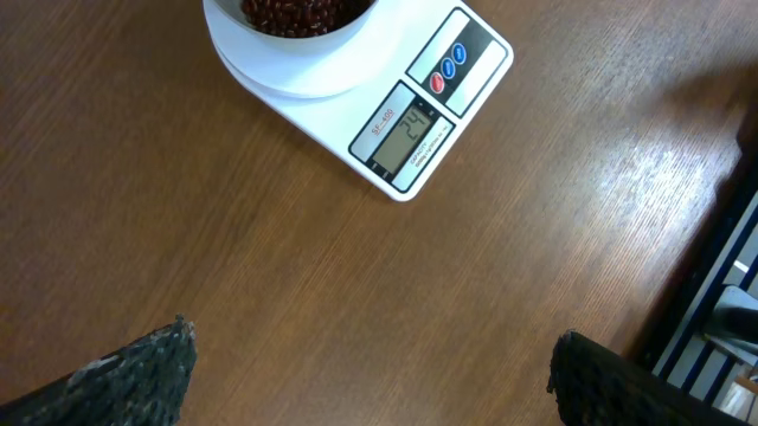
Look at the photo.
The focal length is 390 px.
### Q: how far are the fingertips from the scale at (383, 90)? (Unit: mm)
230 mm.

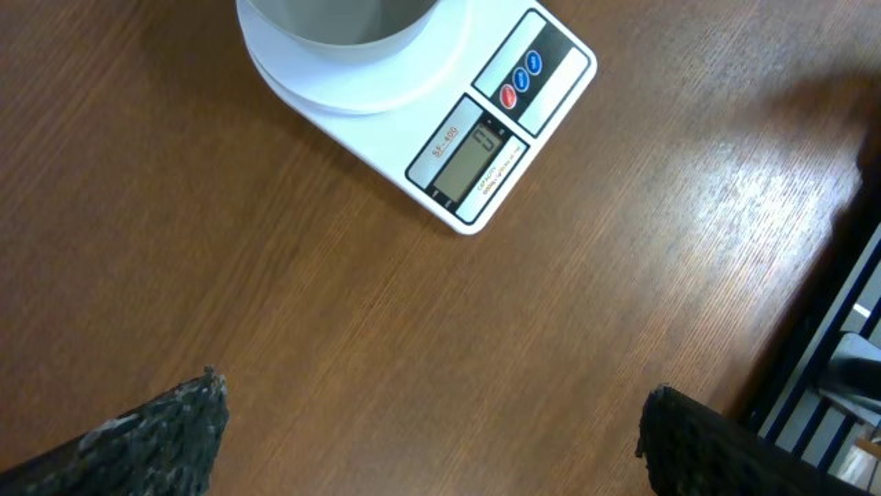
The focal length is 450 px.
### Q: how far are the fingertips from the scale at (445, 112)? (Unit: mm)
227 mm.

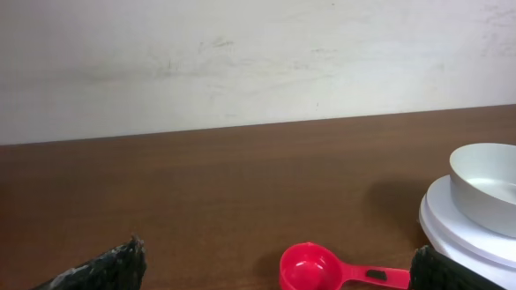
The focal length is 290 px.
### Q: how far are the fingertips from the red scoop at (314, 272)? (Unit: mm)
202 mm.

